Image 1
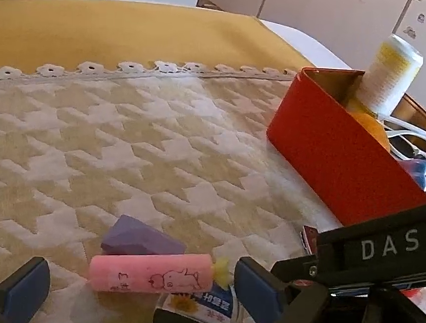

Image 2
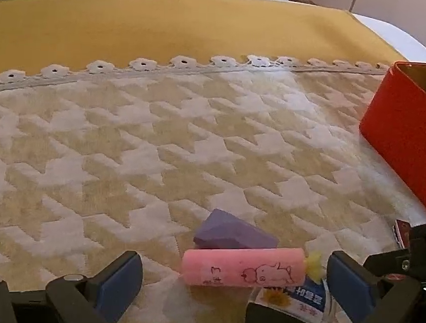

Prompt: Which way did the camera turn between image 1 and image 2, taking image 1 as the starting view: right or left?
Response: Left.

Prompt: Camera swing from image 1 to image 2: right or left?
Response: Left.

